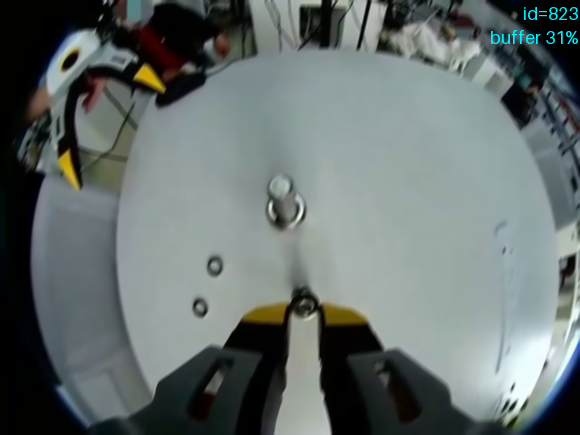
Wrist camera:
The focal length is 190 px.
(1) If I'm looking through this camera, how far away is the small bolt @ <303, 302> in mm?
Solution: 123
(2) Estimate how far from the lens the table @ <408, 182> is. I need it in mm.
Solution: 200
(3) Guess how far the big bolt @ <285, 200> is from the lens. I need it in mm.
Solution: 131
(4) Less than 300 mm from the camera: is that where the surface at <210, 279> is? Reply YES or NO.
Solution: YES
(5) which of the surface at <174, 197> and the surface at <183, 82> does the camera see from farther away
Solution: surface at <183, 82>
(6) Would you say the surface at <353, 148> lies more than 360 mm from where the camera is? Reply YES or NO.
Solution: NO
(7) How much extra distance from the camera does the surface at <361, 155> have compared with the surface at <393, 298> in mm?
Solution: 42
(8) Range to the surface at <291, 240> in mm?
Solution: 186
